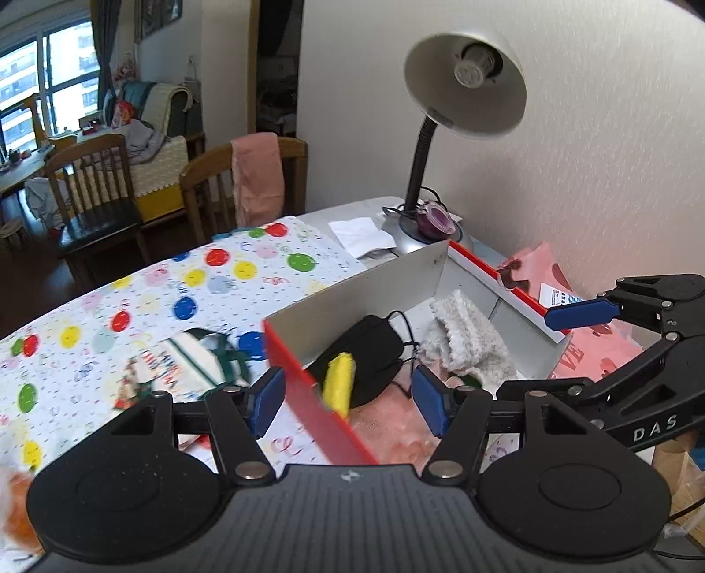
Query: How far off is the desk lamp seen at (419, 164) from whoever took this picture? Round it.
Result: About 53 cm from the camera.
Query: Checking: how far is the black face mask seen at (370, 348) from my camera right now? Round it.
Result: 35 cm or so.
Query: Give me the depth of the dotted tablecloth seen at (132, 300). Round it.
Result: Roughly 42 cm from the viewpoint.
Query: Is pixel (474, 42) less than 60 cm out from the lens? Yes or no?
Result: yes
Query: For the log: distance between the white fluffy cloth seen at (467, 340) and the black face mask seen at (370, 348)? Round it.
Result: Around 10 cm, point to point.
Query: How far from the camera would you say the white fluffy cloth seen at (467, 340) is? Round it.
Result: It's 31 cm away.
Query: In terms of distance from the camera, does pixel (554, 256) exceed the Christmas-print cloth seen at (176, 370)? Yes or no?
Result: yes
